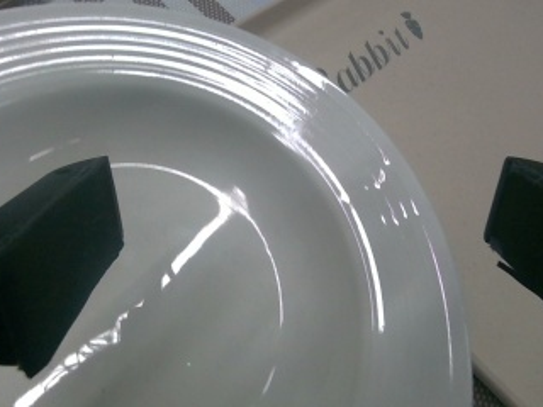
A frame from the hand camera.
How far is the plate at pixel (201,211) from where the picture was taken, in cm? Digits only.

14.2

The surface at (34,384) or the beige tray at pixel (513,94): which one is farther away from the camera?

beige tray at pixel (513,94)

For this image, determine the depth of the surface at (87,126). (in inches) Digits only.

5.4

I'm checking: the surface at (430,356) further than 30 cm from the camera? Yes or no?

no

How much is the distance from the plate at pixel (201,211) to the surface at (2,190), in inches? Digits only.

2.7

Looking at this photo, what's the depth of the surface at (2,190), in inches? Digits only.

5.1

